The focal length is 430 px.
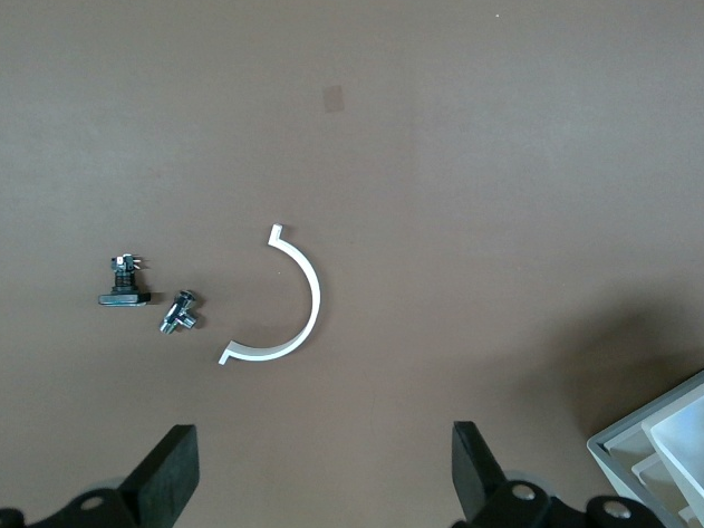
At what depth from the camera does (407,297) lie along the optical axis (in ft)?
1.842

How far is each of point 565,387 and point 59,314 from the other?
683 millimetres

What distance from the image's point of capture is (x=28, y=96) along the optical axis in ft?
1.731

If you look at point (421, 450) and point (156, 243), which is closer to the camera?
point (156, 243)

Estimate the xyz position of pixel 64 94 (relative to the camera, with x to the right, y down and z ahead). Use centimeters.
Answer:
(-35.1, -20.7, 52.7)

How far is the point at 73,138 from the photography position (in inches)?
21.05

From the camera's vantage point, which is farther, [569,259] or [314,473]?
[314,473]

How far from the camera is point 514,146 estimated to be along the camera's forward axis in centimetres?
53.3

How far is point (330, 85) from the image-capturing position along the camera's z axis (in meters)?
0.524

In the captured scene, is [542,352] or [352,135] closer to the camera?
[352,135]

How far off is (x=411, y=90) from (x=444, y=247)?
0.642ft

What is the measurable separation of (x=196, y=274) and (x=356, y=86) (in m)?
0.308

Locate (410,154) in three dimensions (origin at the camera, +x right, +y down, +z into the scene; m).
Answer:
(0.072, -0.135, 0.535)

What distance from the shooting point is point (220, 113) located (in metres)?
0.529

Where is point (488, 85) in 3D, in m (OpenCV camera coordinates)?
(0.165, -0.216, 0.522)

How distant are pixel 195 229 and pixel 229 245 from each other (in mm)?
46

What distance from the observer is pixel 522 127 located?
20.84 inches

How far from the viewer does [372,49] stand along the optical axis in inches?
20.36

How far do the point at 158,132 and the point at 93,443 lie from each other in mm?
434

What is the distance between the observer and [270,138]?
0.533 m

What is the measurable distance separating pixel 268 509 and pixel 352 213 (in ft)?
1.426
